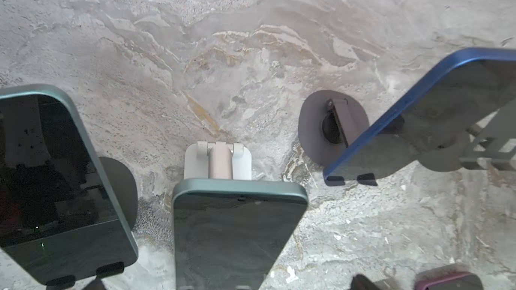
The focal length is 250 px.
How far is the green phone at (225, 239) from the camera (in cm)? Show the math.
Actual size ≈ 6.9 cm
Edges: (174, 240), (289, 239)
Size in the image = √((289 − 174)² + (240 − 239)²) = 115 px
Depth = focal length × actual size ÷ size in the image = 250 × 6.9 ÷ 115 = 15.0 cm
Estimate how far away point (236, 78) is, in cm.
27.6
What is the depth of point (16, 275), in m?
0.218
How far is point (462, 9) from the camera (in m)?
0.336
